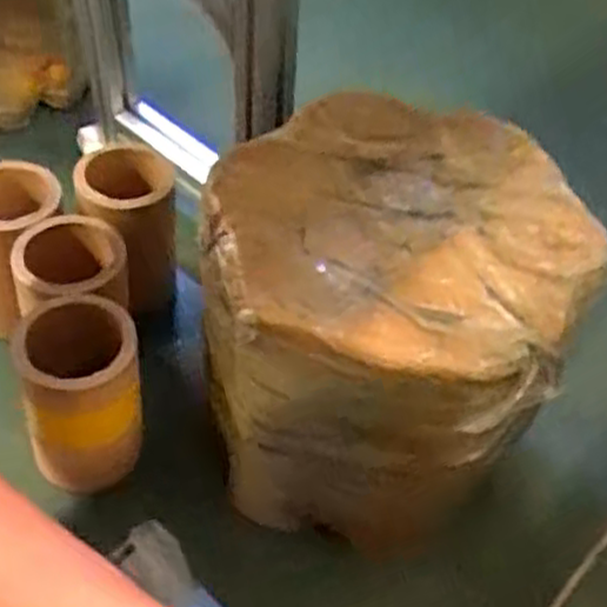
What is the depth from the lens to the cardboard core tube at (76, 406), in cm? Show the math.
Edge pixels: (70, 296), (85, 493)
Real span across the view ≈ 16.7 cm
Span in pixels = √((85 - 70)² + (493 - 296)²) = 198 px
Focal length ≈ 840 px
Depth = focal length · real span / span in pixels = 840 · 16.7 / 198 = 70.8 cm
